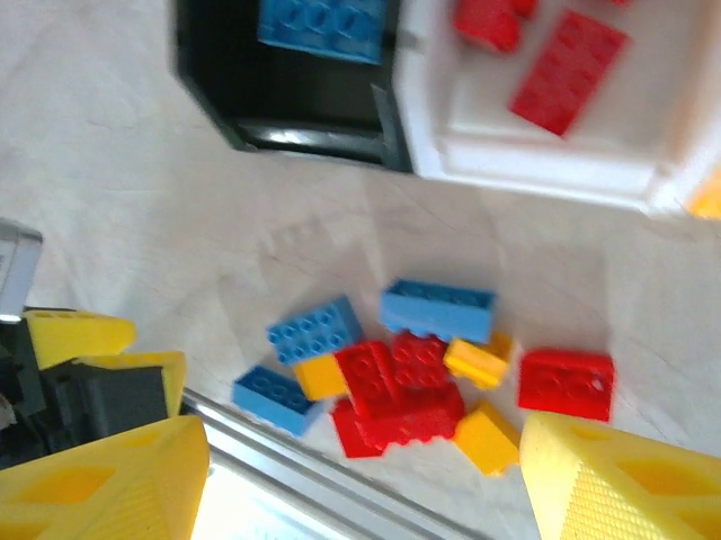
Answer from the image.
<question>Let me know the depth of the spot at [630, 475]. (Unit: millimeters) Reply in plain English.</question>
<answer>The distance between the lens and the spot at [630, 475] is 68 millimeters.</answer>
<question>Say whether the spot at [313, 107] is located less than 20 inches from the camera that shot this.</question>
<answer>yes</answer>
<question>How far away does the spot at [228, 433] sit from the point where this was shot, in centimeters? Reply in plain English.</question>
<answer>Relative to the camera, the spot at [228, 433] sits at a depth of 39.5 centimeters.</answer>
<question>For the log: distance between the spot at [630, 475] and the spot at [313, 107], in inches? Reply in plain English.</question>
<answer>From the spot at [630, 475] to the spot at [313, 107] it is 10.1 inches.</answer>
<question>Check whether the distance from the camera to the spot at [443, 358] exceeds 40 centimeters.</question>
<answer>no</answer>
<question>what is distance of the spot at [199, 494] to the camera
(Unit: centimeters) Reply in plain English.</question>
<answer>The z-distance from the camera to the spot at [199, 494] is 9.1 centimeters.</answer>
